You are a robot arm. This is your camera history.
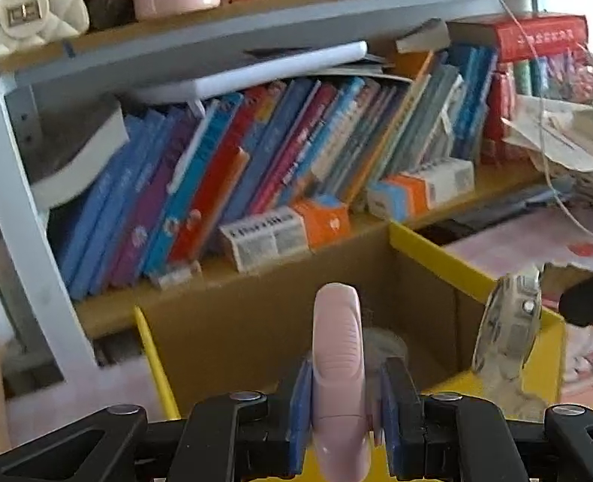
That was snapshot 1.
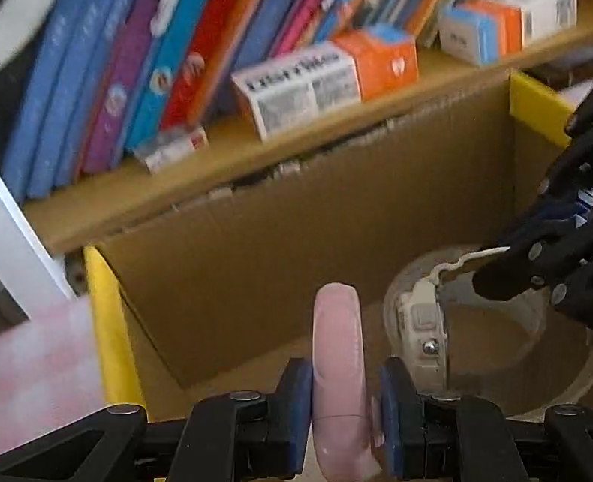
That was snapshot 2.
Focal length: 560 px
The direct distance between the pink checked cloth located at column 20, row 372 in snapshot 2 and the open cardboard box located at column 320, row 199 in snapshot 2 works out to 25.2 centimeters.
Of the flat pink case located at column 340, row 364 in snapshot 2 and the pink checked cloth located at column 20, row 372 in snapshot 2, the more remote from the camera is the pink checked cloth.
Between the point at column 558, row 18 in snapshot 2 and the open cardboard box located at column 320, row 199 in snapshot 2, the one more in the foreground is the open cardboard box located at column 320, row 199 in snapshot 2.
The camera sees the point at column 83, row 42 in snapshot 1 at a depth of 47.4 centimeters.
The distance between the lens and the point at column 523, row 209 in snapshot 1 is 73.3 centimeters.
